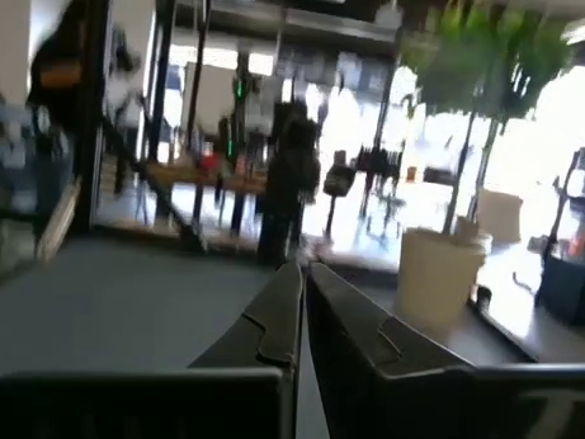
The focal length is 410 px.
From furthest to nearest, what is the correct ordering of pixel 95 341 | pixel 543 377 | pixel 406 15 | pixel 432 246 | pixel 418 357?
pixel 406 15, pixel 432 246, pixel 95 341, pixel 418 357, pixel 543 377

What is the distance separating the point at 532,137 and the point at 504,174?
1.329ft

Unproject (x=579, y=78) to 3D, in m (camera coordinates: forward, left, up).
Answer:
(3.697, -2.516, 1.243)

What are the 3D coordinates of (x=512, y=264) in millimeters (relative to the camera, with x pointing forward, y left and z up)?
(4029, -2098, -431)

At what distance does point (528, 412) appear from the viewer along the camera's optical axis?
0.120 feet

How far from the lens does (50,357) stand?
1.327 ft

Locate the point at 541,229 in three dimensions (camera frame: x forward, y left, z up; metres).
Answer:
(4.018, -2.368, -0.090)

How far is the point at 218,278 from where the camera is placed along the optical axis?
695 mm

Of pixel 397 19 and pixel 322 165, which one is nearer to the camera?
pixel 322 165

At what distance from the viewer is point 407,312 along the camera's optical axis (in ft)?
2.230

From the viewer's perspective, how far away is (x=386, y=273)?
83.8 cm

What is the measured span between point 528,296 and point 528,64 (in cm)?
385.7

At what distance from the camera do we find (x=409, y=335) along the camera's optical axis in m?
0.068

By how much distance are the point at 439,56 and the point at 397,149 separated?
346.6 centimetres

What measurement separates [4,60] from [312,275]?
155.24 inches

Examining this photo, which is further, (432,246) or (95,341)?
(432,246)

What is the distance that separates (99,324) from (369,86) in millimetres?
3802

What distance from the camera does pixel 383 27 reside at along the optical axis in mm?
3707

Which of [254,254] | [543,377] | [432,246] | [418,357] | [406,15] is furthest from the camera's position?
[406,15]

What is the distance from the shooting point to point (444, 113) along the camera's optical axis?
0.620 metres

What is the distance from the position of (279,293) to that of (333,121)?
4058 millimetres

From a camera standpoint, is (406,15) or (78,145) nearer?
(78,145)

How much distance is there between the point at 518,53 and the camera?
555mm
